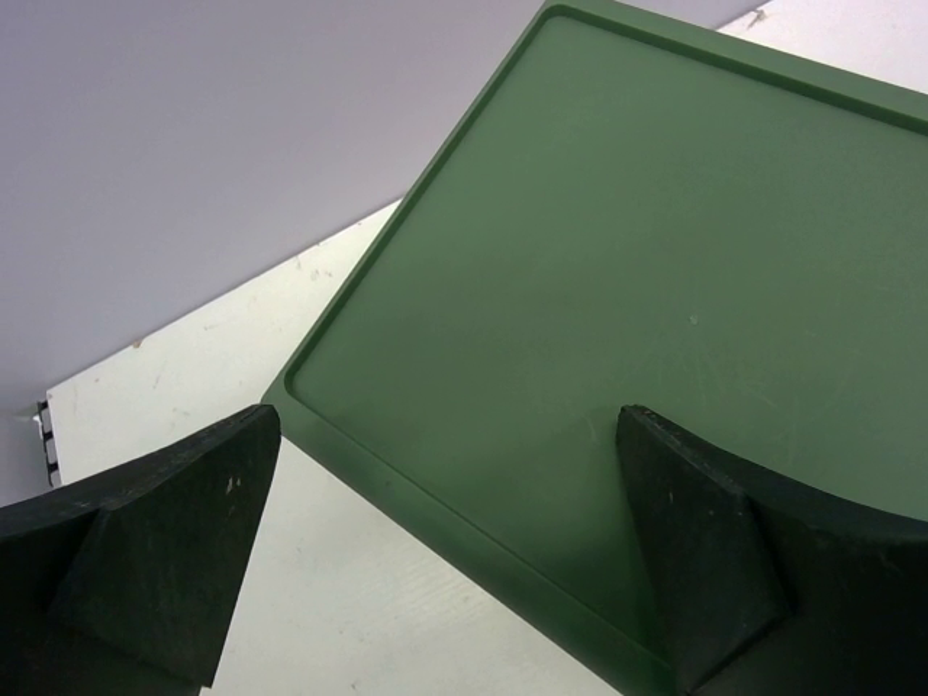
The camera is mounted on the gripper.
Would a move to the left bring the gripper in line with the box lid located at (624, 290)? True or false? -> False
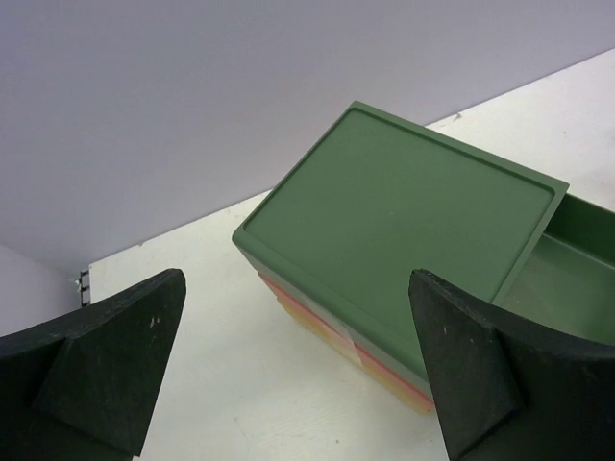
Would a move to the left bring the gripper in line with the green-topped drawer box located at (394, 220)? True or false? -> False
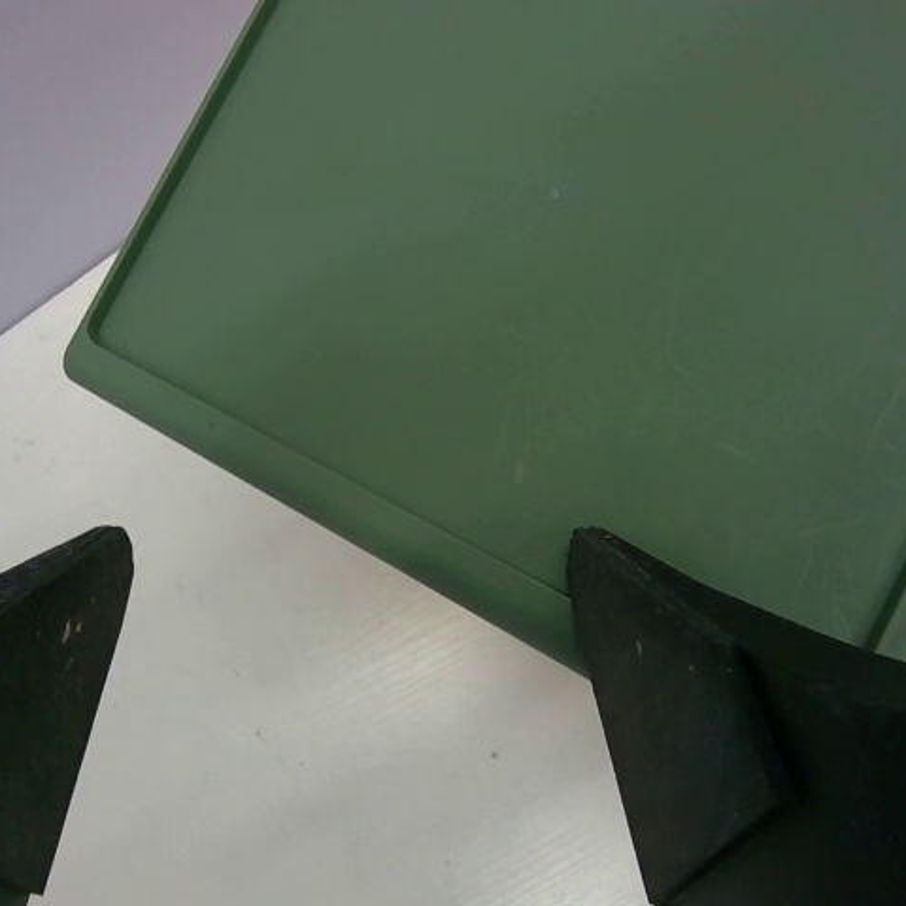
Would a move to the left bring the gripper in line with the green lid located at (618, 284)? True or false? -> False
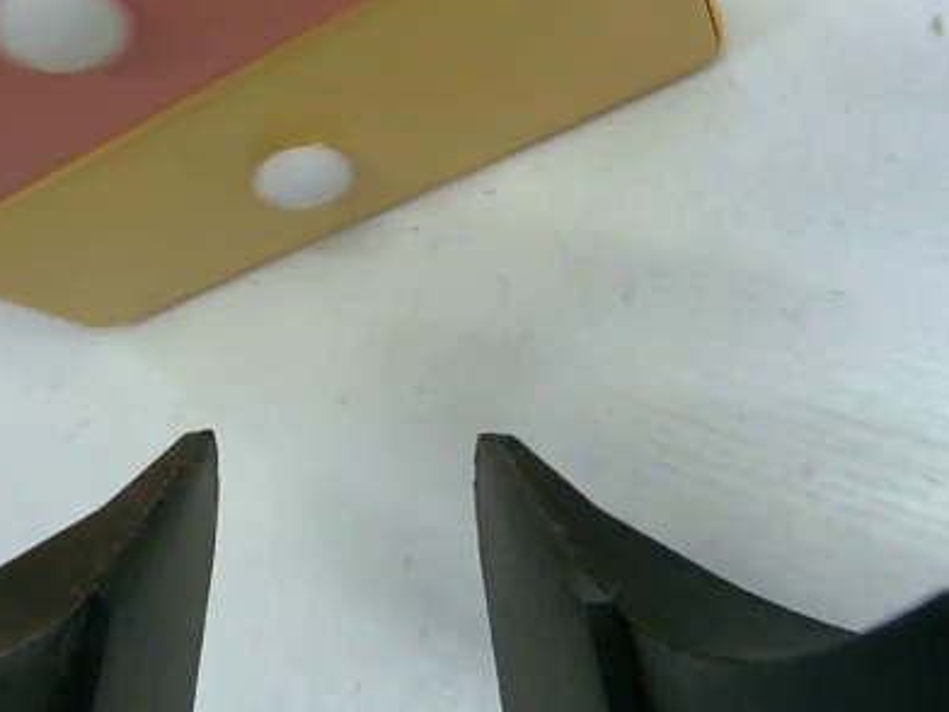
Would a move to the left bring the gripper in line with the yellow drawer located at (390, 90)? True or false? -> False
